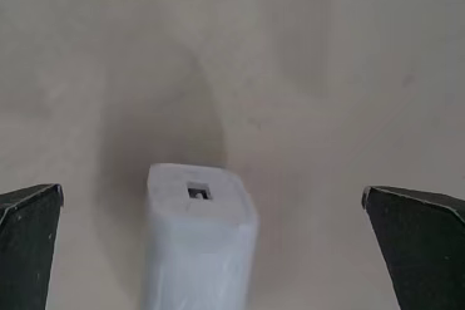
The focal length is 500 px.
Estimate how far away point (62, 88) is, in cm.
12.6
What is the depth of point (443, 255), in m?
0.08
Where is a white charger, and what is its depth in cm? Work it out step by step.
Position in the image: (201, 212)
Endpoints: (143, 287), (246, 296)
Span in pixels = √((246 − 143)² + (296 − 287)²) = 103 px
True span ≈ 2.4 cm
Depth = focal length × true span ÷ span in pixels = 500 × 2.4 ÷ 103 = 11.7 cm
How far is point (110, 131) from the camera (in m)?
0.13
